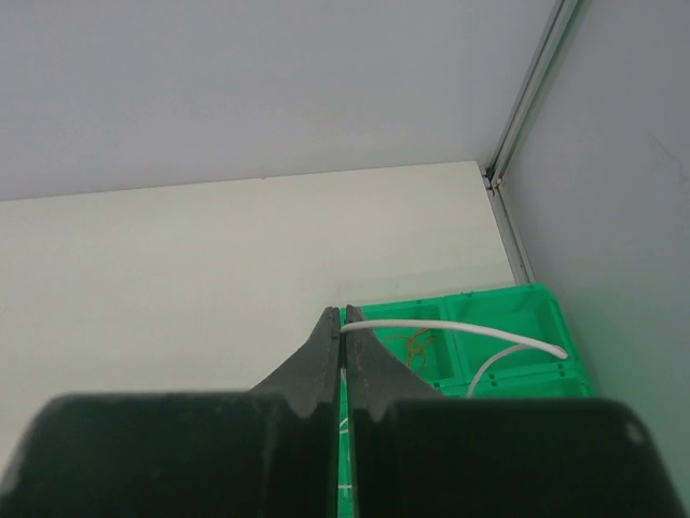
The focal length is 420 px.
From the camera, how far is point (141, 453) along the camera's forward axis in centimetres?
3.1

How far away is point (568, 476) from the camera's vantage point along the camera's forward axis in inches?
1.17

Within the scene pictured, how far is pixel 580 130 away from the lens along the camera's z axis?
0.558 meters

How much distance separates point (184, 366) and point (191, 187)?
0.333 metres

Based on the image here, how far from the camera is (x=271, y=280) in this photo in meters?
0.675

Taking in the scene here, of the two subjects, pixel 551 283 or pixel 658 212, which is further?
pixel 551 283

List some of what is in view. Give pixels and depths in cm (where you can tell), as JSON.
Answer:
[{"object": "enclosure post", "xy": [528, 97], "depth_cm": 65.4}, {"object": "orange cable", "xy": [415, 345]}, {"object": "whitish cable", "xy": [453, 325]}]

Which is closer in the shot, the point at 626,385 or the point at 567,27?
the point at 626,385

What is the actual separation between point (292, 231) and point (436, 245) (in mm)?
243

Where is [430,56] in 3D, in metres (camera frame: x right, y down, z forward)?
(0.120, -0.297, 0.597)

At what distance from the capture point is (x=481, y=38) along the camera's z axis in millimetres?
580

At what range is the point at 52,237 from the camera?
2.361 ft

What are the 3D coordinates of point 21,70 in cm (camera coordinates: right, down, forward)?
(-43.3, -25.8, 55.5)

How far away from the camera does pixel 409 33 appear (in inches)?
22.16

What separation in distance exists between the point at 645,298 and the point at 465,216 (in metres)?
0.320

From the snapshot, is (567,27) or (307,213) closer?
(567,27)

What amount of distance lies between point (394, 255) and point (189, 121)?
38.7 centimetres

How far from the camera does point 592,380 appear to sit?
0.574 m
